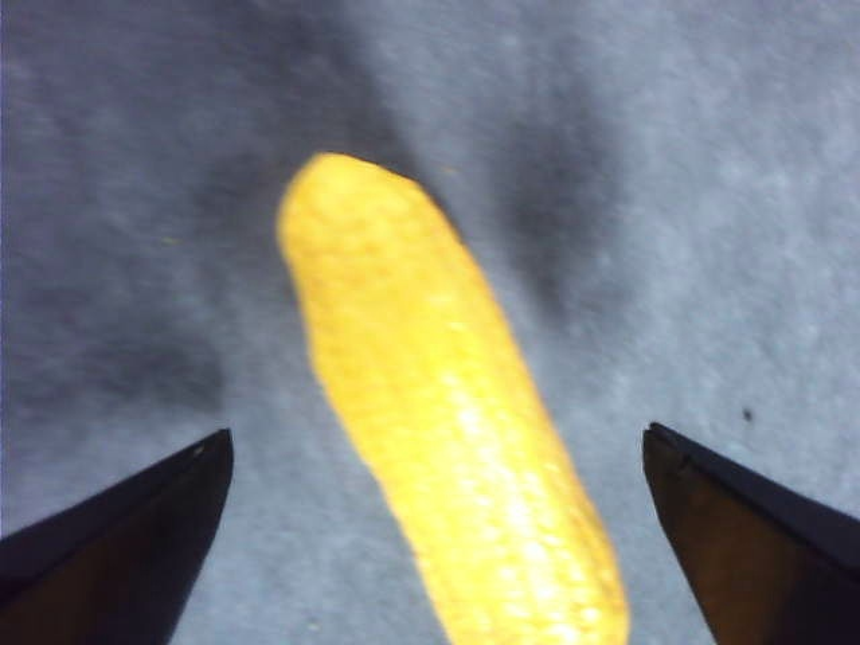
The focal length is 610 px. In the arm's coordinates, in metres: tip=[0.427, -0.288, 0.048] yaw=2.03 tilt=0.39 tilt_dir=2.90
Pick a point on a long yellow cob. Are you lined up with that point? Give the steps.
Long yellow cob: at (444, 430)
Going straight down, the gripper lands at: (439, 446)
Offset right in the image ≈ -0.001 m
Offset up in the image ≈ 0.005 m
Image right, in the arm's axes = (cos(yaw), sin(yaw)) = (cos(2.03), sin(2.03)) = (-0.443, 0.896)
Image up, in the arm's axes = (-sin(yaw), cos(yaw)) = (-0.896, -0.443)
Move = offset right × image right + offset up × image up = -0.001 × (-0.443, 0.896) + 0.005 × (-0.896, -0.443) = (-0.004, -0.003) m
New position = tip + move = (0.427, -0.288) + (-0.004, -0.003) = (0.423, -0.291) m
Length of the move = √((-0.004)² + (-0.003)²) = 0.005 m
Lined up (within 0.02 m)? 0.005 < 0.02, so yes
